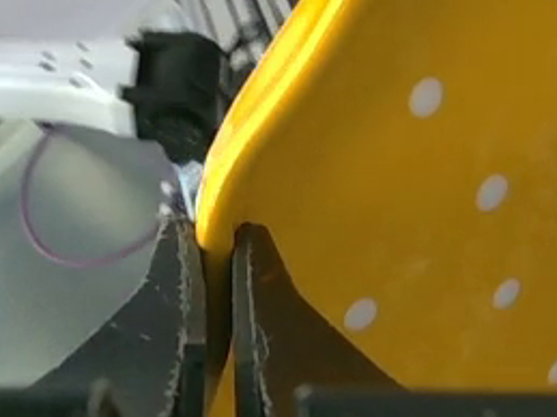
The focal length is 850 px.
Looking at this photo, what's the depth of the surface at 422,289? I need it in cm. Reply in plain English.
The camera is 17.6 centimeters from the surface at 422,289.

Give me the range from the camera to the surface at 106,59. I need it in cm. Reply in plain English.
It's 64.4 centimeters away.

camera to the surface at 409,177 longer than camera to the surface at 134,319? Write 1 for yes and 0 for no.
1

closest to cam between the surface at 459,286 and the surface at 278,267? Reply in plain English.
I'd say the surface at 278,267.

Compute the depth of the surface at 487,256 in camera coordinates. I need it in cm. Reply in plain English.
I'd say 18.6 centimeters.

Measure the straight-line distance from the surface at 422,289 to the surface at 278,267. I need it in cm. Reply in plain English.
About 6.6 centimeters, straight-line.

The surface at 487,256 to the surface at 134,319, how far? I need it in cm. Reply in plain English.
Best guess: 10.8 centimeters.

